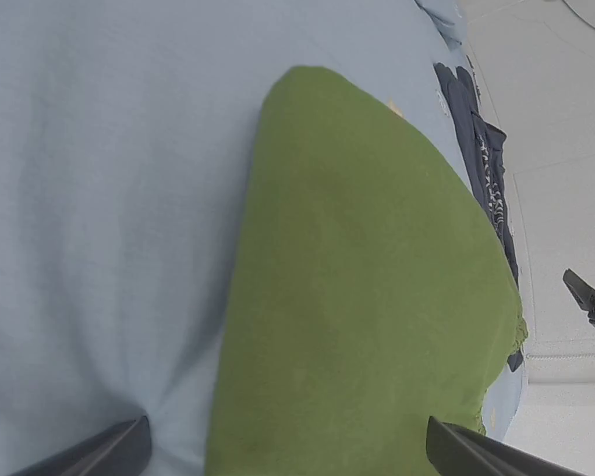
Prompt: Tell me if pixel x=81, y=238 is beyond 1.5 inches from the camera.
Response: Yes.

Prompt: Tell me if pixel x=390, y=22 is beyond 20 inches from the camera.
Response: No.

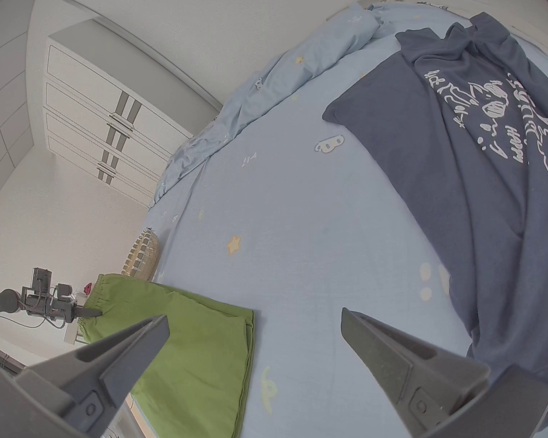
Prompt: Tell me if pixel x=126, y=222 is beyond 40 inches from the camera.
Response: Yes.

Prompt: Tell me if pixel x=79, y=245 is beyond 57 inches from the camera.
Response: Yes.

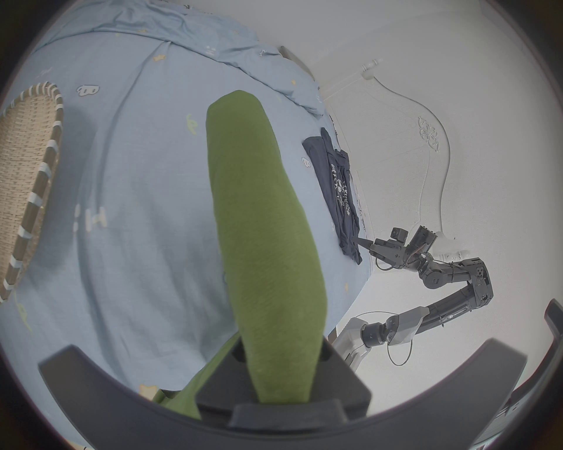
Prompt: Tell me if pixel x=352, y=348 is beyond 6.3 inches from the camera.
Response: Yes.

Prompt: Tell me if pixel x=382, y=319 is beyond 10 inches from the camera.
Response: Yes.

